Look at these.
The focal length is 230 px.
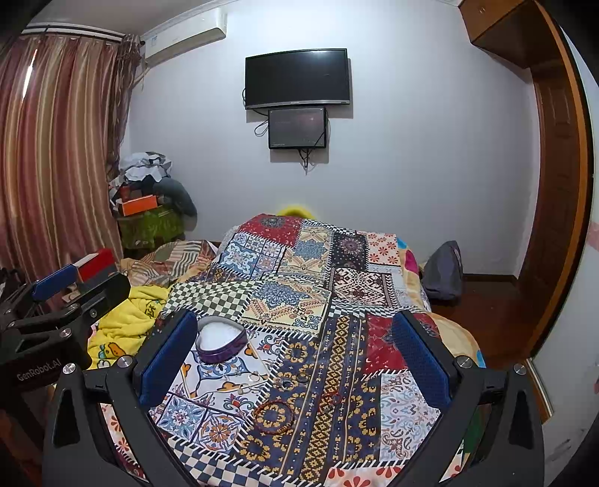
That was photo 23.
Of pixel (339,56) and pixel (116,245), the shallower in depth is pixel (339,56).
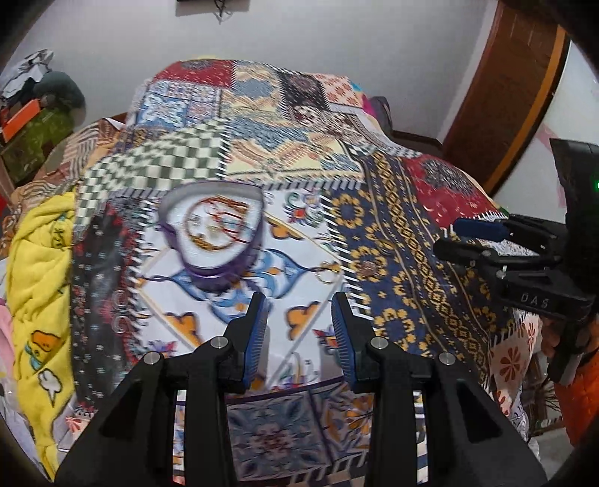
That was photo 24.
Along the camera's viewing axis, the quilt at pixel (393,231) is 0.26 meters out.
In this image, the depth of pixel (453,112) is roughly 1.54 meters.
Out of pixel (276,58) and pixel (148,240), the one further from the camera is pixel (276,58).
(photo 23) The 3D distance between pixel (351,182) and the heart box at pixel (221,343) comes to 1.40 meters.
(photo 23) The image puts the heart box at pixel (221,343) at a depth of 0.38 meters.
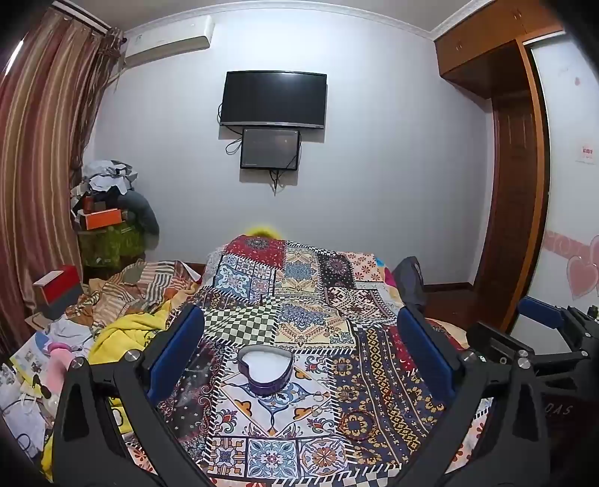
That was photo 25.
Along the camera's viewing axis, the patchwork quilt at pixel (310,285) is 0.83 meters out.
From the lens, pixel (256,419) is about 0.26 meters away.
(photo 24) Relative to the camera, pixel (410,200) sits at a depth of 0.30 meters.
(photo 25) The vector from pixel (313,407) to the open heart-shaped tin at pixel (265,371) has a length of 0.10 meters.
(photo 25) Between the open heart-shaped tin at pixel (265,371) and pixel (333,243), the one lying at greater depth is pixel (333,243).
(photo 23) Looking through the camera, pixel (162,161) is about 1.53 meters away.
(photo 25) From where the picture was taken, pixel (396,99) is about 1.45 meters away.
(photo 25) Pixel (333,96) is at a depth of 1.43 meters.
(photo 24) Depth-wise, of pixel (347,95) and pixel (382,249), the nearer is pixel (382,249).
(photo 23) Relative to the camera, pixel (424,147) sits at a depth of 1.29 meters.
